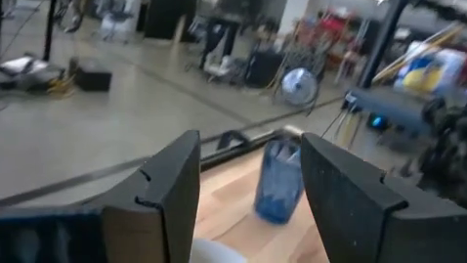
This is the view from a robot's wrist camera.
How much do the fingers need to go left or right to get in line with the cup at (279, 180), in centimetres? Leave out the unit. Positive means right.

6.7

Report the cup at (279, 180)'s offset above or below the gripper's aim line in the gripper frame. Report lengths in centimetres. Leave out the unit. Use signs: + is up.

-22.3

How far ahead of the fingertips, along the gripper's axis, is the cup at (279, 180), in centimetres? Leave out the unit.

28.9

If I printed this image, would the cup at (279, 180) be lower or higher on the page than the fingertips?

lower

